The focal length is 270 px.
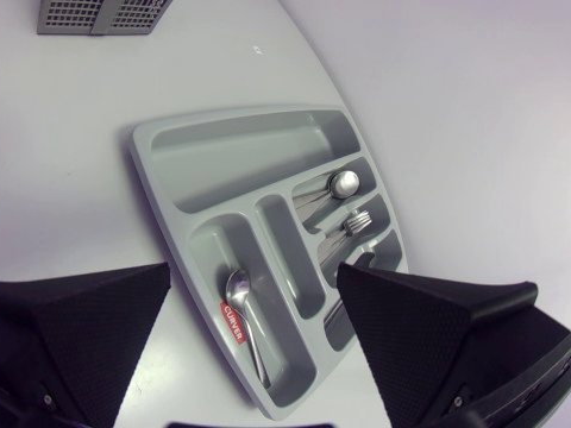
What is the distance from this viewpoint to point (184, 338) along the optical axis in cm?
19.2

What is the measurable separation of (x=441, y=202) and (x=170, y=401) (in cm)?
65.6

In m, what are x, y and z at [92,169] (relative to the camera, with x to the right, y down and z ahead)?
(-0.150, -0.034, 0.170)

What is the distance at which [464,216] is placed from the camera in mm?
560

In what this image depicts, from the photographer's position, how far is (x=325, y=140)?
45.3 centimetres

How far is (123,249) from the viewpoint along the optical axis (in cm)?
17.6

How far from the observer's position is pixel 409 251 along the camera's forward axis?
674mm

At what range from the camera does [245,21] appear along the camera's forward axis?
409 millimetres

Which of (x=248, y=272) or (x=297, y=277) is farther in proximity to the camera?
(x=297, y=277)

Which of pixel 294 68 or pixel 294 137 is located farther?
pixel 294 68

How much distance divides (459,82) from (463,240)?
378mm

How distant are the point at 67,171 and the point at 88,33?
16.4 cm

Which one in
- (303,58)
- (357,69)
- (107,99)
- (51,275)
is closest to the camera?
(51,275)

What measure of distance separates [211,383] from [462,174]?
63.1cm

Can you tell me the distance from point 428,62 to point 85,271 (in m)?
0.691

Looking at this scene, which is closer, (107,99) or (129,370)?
(129,370)

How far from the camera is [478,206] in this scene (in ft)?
1.740

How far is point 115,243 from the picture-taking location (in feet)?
0.566

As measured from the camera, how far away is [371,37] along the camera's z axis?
525 millimetres

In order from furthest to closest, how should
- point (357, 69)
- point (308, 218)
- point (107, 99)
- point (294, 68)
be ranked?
point (357, 69), point (294, 68), point (308, 218), point (107, 99)

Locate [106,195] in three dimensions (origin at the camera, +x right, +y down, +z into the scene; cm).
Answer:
(-13.7, -1.3, 17.5)

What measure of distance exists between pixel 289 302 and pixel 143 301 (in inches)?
6.83

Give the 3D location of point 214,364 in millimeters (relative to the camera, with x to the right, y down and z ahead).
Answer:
(-58, 131, 203)
